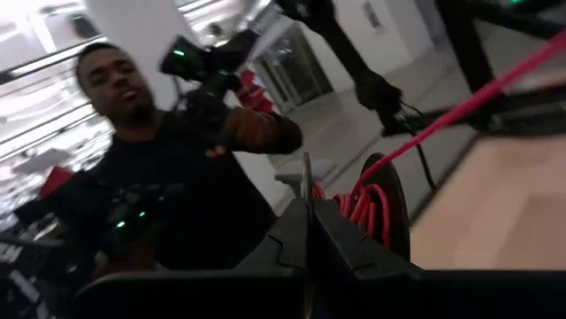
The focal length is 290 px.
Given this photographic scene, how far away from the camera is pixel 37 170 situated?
307.9 centimetres

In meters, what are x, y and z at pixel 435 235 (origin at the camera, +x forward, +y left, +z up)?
(0.381, -0.201, -0.100)

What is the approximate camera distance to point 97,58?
64.4 cm

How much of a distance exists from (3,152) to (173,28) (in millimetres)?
2614

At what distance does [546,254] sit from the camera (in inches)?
11.03

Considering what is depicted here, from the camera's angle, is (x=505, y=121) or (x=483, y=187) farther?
(x=505, y=121)

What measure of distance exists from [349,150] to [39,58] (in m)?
2.84

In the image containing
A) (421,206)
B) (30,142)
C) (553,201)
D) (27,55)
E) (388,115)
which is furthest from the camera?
(30,142)

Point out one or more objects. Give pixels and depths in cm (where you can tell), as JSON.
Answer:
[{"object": "strand", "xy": [495, 87]}, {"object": "person", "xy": [159, 168], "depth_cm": 67.4}, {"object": "cord", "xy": [364, 209]}]

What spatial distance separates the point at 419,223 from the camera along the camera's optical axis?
41.9cm

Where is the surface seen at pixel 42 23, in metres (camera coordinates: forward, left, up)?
(2.624, 2.244, 1.268)

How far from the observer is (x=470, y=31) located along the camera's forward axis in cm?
50.1

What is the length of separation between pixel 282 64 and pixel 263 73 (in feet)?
1.24

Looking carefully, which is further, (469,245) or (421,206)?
(421,206)

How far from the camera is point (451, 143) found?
0.57 meters

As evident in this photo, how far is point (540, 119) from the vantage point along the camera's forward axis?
456 mm

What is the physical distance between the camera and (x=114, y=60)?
654mm

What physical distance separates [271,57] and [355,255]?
528.7 centimetres
